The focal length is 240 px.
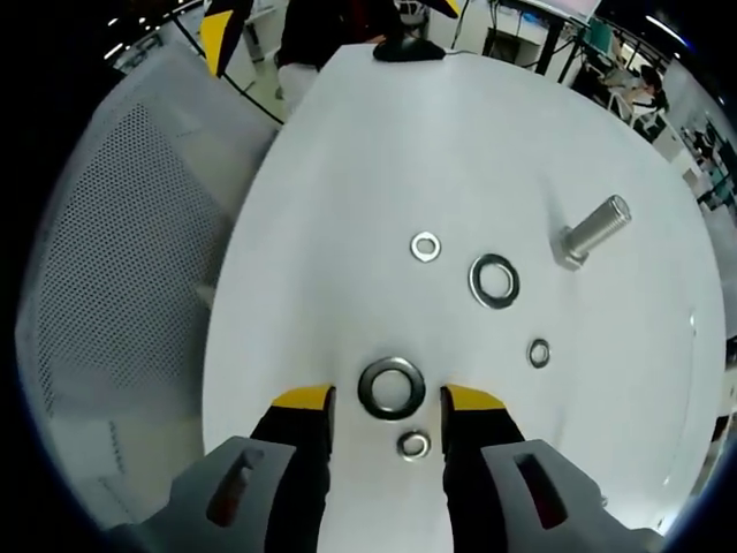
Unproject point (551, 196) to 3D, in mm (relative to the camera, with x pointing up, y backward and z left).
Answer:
(70, -153, -142)

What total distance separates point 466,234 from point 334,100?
194 millimetres

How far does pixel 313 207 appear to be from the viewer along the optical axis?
155mm

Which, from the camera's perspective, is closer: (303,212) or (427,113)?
(303,212)

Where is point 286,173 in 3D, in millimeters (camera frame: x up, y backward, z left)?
(85, -167, 70)

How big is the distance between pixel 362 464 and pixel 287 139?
0.25 meters

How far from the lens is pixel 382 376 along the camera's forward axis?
0.12 meters

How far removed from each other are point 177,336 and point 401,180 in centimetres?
19.6

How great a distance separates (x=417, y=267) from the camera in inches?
5.47

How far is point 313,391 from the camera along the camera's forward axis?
0.09 meters

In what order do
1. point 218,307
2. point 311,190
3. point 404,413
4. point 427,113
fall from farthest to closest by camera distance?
point 427,113, point 311,190, point 218,307, point 404,413

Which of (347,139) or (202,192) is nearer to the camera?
(202,192)

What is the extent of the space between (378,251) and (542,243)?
115 mm

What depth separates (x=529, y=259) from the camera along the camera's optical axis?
138 mm

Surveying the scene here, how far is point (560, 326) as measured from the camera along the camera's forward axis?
4.86 inches

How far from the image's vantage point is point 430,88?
0.665ft

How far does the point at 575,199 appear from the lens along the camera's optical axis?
15.3 centimetres
